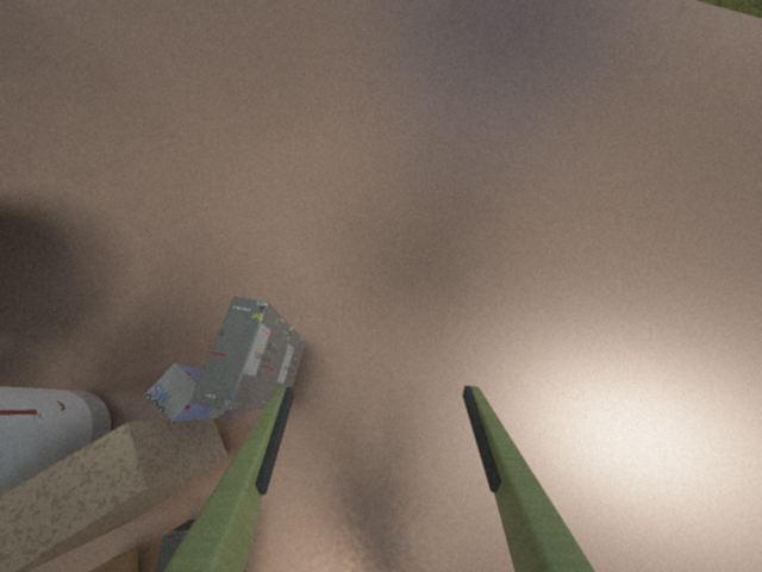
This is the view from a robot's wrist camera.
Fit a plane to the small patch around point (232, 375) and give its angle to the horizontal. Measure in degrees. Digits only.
2
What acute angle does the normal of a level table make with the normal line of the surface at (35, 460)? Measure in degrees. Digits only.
90
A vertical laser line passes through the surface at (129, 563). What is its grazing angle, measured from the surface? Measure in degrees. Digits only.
0
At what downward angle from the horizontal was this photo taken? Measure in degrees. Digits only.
67
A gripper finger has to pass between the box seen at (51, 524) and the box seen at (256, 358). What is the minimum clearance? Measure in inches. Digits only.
1.3
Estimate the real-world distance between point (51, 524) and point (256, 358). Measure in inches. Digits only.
3.8
